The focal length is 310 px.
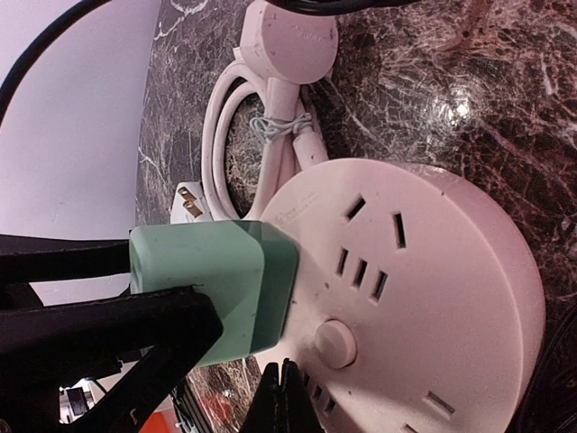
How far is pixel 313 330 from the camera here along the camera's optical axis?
0.280 ft

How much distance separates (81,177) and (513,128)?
1.763 feet

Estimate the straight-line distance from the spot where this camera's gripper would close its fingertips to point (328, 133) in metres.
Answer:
0.089

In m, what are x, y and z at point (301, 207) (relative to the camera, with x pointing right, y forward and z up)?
(0.006, 0.088, 0.003)

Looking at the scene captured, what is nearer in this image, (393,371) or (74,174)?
(393,371)

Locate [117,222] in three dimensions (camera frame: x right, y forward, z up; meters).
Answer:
(-0.300, 0.518, -0.009)

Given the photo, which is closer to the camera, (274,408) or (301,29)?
(274,408)

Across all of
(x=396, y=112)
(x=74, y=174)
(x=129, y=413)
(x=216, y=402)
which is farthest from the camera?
(x=74, y=174)

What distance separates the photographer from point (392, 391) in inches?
2.45

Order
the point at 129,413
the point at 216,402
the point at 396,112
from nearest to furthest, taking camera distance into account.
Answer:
the point at 129,413 < the point at 396,112 < the point at 216,402

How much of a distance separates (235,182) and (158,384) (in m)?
0.131

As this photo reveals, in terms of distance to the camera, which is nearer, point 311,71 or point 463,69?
point 463,69

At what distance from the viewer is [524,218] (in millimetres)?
62

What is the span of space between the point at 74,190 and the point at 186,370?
1.623ft

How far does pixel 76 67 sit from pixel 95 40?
0.047m

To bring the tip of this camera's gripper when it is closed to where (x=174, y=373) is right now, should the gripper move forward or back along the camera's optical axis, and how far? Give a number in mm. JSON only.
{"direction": "back", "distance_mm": 25}

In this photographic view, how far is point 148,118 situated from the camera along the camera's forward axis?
1.186ft

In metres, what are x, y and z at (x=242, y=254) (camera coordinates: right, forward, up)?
(-0.010, 0.080, -0.010)

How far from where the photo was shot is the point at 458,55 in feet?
0.230

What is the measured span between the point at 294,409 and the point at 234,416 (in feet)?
0.683

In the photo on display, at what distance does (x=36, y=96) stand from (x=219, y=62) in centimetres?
34.9

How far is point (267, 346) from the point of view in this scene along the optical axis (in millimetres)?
94

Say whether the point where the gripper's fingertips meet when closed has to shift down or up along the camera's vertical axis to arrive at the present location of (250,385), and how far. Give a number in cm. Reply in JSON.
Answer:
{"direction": "down", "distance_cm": 6.6}

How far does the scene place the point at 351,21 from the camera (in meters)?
0.099

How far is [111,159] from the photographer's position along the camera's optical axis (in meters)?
0.446

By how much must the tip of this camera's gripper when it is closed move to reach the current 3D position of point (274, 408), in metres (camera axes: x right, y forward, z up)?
(-0.002, -0.027, 0.005)

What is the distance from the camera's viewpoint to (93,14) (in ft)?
1.021
